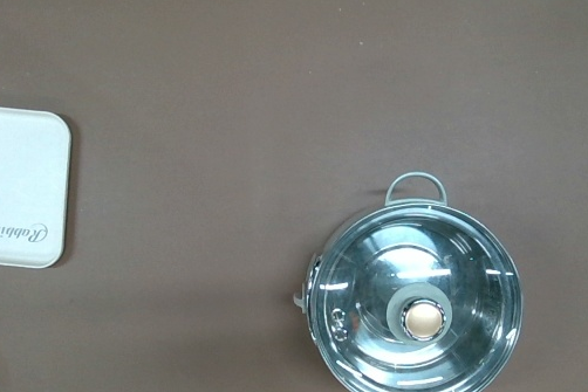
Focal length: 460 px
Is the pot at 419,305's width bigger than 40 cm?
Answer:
No
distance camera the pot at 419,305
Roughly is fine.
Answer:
46 cm
